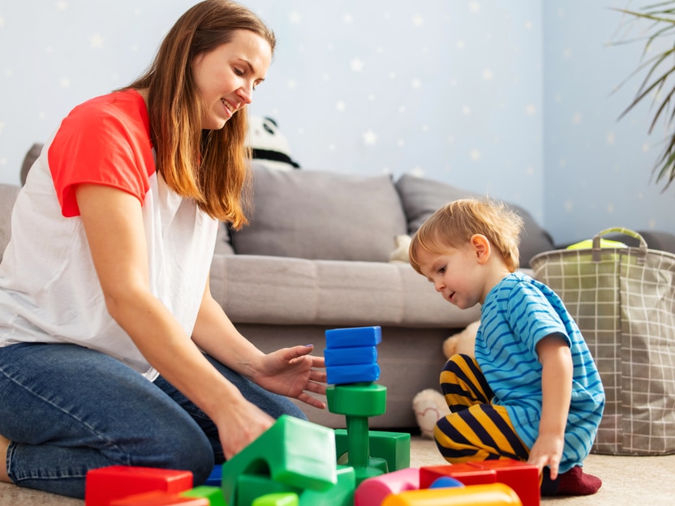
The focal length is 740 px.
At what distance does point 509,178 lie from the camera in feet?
10.5

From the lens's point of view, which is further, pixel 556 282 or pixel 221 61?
pixel 556 282

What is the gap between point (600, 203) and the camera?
292 cm

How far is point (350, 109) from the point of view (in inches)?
116

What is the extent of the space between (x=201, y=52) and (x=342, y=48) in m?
1.83

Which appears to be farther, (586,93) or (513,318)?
(586,93)

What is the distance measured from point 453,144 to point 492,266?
1862 mm

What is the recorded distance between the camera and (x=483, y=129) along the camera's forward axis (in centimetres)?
317

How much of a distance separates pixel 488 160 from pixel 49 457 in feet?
7.99

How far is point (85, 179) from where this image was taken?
3.37 feet

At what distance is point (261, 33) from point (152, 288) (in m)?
0.47

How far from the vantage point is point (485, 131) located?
10.4 feet

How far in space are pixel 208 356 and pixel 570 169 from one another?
2165 millimetres

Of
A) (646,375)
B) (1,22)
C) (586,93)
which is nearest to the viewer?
(646,375)

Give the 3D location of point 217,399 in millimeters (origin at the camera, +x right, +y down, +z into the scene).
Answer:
(-149, 182, 915)

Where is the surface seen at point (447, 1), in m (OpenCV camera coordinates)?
(0.47, -1.07, 3.13)

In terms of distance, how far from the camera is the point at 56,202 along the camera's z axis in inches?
46.0

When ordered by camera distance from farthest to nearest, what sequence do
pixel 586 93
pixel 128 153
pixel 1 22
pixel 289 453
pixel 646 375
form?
pixel 586 93 → pixel 1 22 → pixel 646 375 → pixel 128 153 → pixel 289 453

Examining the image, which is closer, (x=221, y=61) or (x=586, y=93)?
(x=221, y=61)

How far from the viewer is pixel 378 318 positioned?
6.29 ft

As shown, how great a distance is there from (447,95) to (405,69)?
8.5 inches

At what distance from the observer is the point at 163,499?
786mm

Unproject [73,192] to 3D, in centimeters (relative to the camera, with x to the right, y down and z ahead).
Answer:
(-39, -9, 107)
